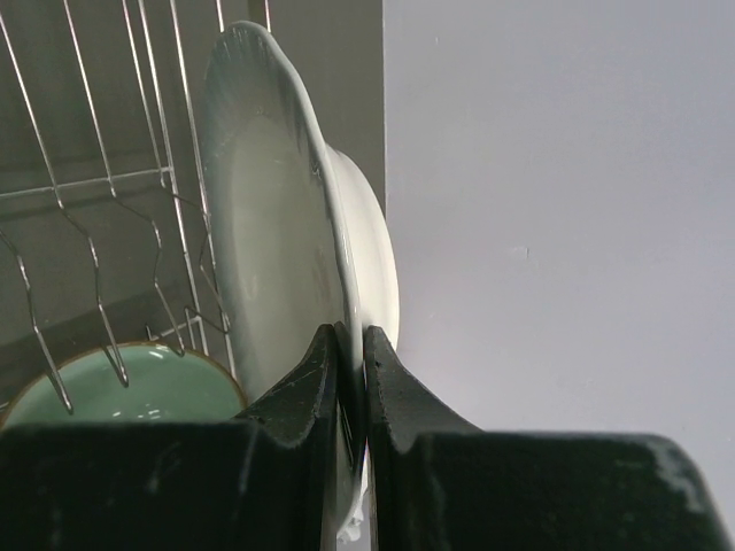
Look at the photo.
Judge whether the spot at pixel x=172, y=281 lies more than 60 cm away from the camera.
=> no
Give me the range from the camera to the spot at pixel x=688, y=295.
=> 40.0 cm
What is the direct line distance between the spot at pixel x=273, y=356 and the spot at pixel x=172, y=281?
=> 14.8 cm
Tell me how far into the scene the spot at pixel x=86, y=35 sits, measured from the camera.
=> 25.5 cm
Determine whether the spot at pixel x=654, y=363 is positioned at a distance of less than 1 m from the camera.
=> yes
